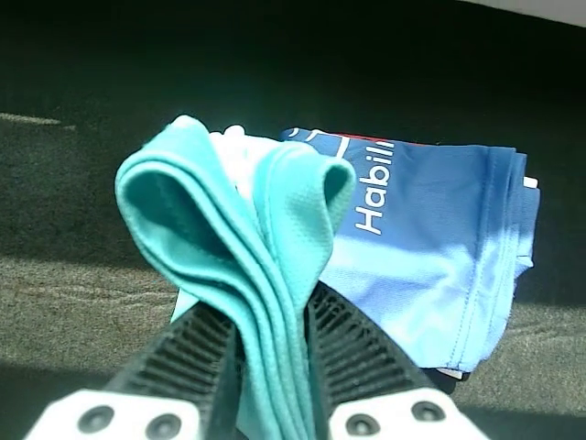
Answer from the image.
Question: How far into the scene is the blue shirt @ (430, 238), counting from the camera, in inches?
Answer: 11.0

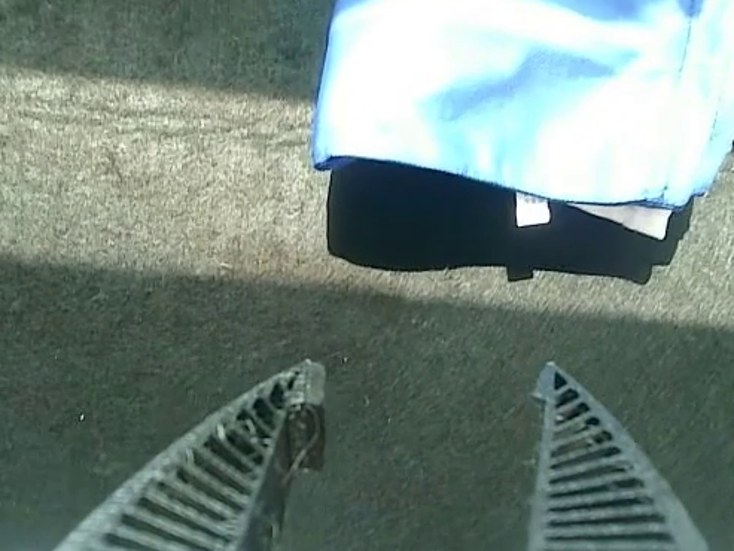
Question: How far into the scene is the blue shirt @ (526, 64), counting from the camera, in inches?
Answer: 10.7

